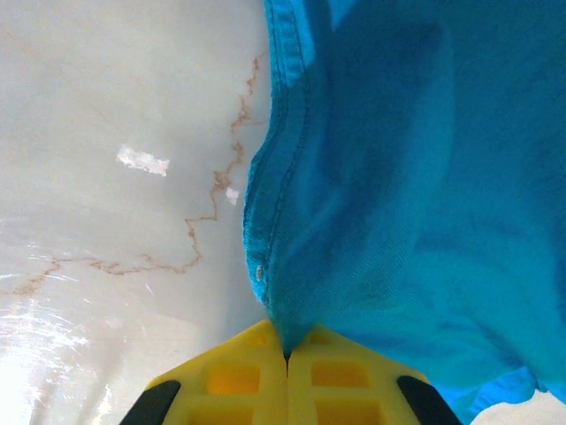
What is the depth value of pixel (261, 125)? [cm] About 10.8 centimeters.
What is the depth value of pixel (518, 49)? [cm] About 10.8 centimeters.
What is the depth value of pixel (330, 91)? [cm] About 10.5 centimeters.
